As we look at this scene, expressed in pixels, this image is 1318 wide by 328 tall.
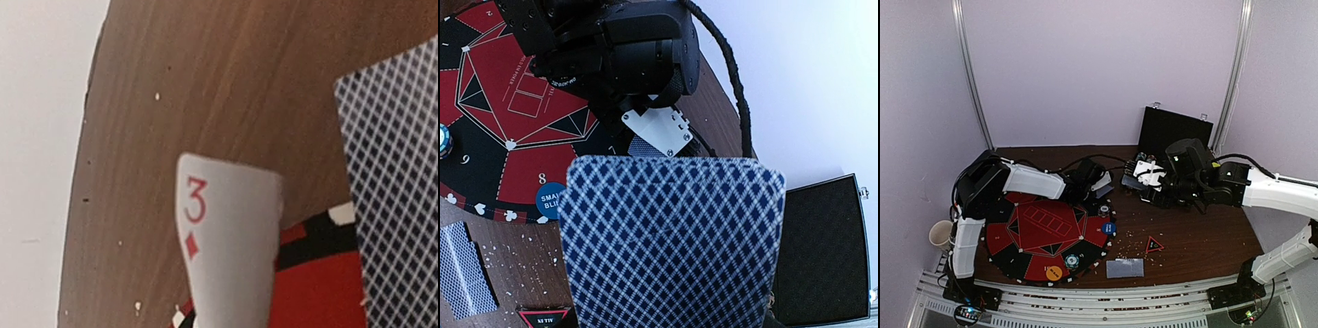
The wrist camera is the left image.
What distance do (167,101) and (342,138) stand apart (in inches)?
5.13

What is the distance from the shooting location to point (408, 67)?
4.13 inches

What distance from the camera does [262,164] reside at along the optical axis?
16.4 centimetres

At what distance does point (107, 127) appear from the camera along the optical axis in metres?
0.309

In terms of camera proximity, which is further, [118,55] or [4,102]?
[4,102]

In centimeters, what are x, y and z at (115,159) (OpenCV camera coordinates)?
(-7.5, -0.4, 29.1)

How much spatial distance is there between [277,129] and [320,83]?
1.04 inches

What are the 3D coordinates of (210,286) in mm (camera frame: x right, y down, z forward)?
(-2, 21, 68)

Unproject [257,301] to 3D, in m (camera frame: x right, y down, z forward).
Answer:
(0.007, 0.024, 0.068)

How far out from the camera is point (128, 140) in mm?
275

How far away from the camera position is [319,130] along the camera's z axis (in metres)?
0.140

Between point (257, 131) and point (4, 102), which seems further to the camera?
point (4, 102)

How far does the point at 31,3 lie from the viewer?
30.3 cm

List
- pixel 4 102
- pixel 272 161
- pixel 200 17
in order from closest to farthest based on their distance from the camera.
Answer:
1. pixel 272 161
2. pixel 200 17
3. pixel 4 102

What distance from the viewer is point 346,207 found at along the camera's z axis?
127 mm

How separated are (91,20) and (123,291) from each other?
22.9cm

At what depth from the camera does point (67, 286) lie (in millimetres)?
412

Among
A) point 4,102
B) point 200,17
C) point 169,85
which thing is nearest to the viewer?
point 200,17

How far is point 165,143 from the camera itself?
23.0 cm

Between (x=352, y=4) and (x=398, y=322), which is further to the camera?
(x=352, y=4)

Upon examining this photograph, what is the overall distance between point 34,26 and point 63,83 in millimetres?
60

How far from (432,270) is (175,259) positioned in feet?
0.488

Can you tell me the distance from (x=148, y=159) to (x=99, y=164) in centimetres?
9.0
